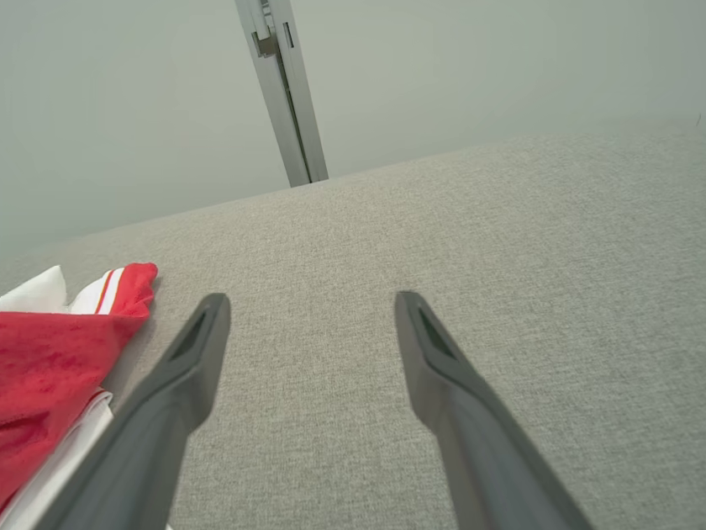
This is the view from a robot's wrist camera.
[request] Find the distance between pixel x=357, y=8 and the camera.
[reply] 61.9 centimetres.
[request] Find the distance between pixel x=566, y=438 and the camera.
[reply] 18.2 centimetres.
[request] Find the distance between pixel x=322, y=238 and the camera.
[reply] 33.7 centimetres.
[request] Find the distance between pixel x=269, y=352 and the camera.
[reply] 24.1 centimetres.
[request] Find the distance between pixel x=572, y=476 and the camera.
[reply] 17.0 centimetres.
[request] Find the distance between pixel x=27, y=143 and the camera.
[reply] 67.4 centimetres.
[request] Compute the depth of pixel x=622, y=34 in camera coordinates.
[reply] 66.3 centimetres.
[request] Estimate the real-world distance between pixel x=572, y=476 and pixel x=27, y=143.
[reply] 89.3 centimetres.
